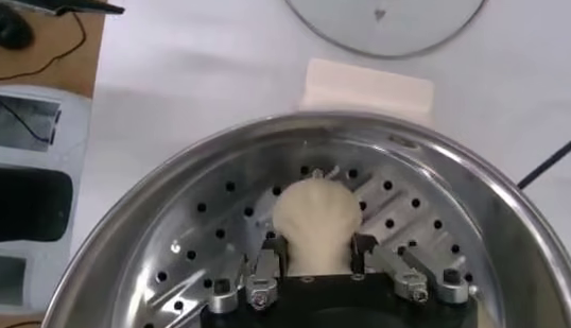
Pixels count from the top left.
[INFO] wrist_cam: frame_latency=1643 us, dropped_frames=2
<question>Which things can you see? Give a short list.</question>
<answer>Steamer pot, bun, glass lid, gripper, cables</answer>
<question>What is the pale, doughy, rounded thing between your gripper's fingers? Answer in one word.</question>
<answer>Bun</answer>
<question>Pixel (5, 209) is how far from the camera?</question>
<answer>That's 0.776 m.</answer>
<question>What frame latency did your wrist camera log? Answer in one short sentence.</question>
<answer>The logged frame latency was 1643 us.</answer>
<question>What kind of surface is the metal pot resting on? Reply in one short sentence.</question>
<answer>It is resting on a white tabletop.</answer>
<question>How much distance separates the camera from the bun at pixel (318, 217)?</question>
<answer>Depth: 0.228 m.</answer>
